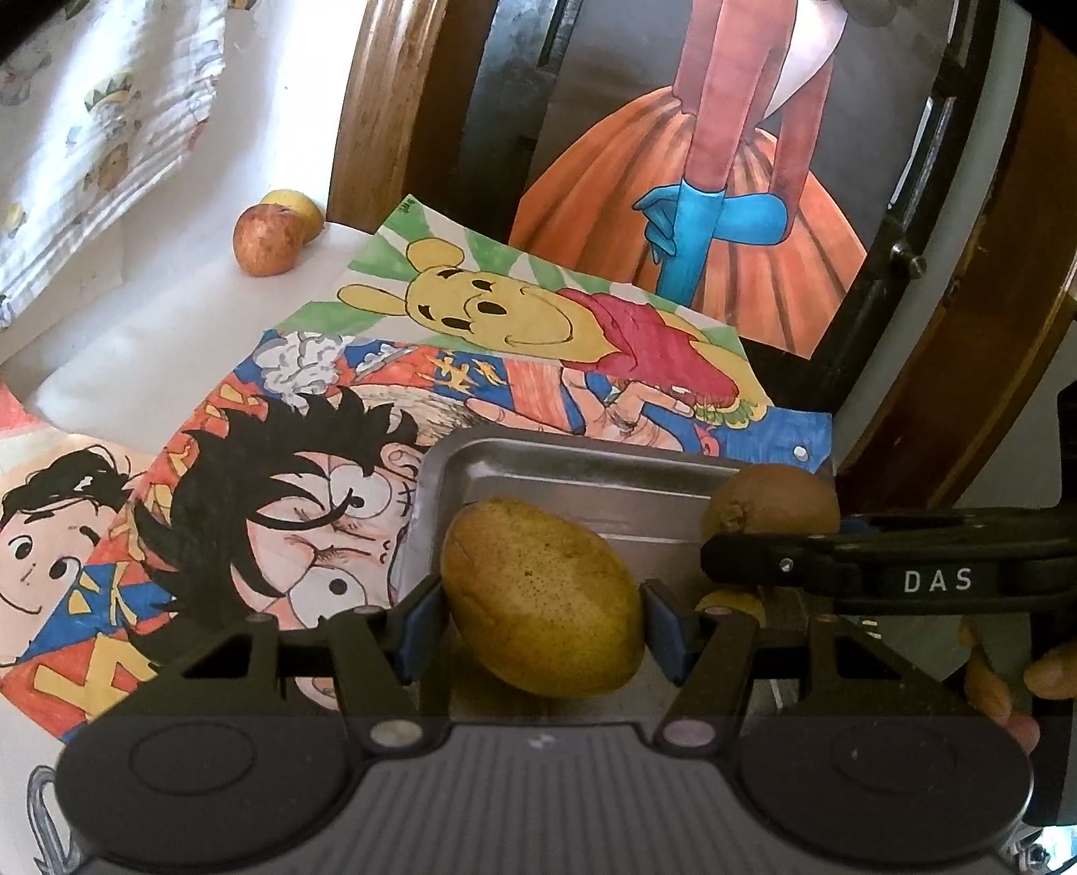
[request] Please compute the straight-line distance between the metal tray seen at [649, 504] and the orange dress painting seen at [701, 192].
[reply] 59.8 cm.
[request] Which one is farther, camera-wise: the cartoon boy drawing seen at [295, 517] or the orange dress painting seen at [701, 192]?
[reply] The orange dress painting.
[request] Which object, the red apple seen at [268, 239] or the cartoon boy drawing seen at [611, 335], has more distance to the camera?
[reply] The cartoon boy drawing.
